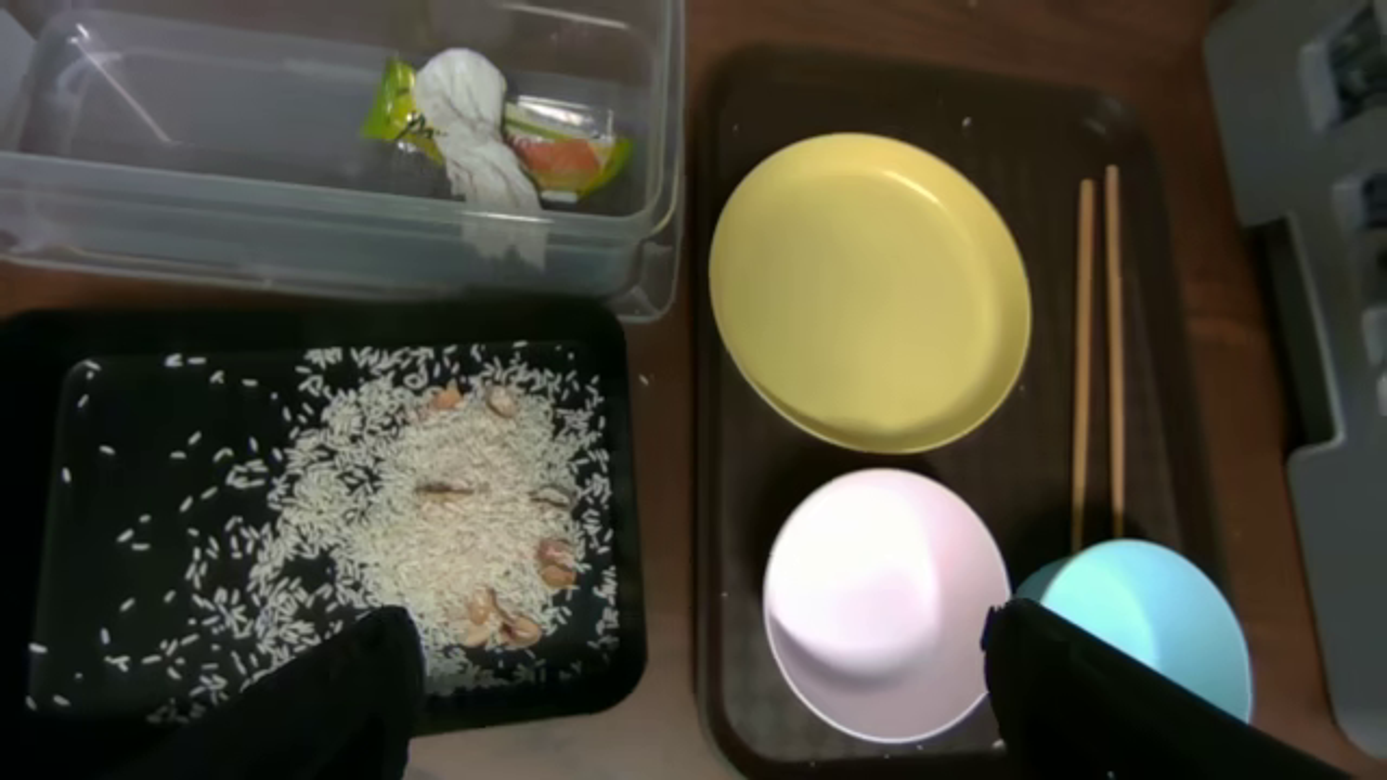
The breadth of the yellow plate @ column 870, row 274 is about 7.2 inches.
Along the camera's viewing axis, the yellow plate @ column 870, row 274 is 15.8 inches out.
